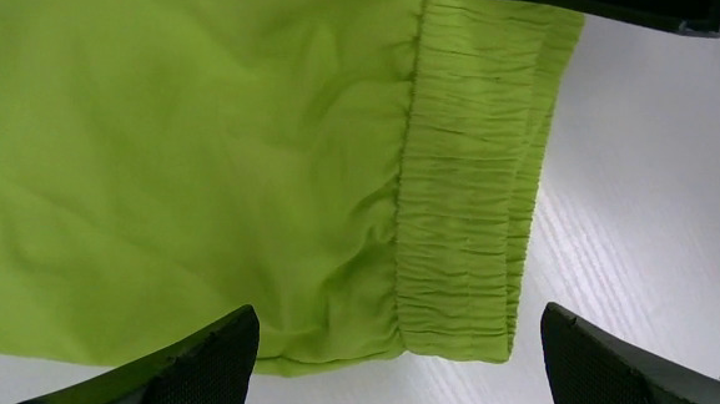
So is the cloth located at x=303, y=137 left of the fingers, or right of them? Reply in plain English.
It's left for the cloth located at x=303, y=137.
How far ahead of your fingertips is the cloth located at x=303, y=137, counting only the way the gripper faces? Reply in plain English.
The cloth located at x=303, y=137 is 0.10 m ahead.
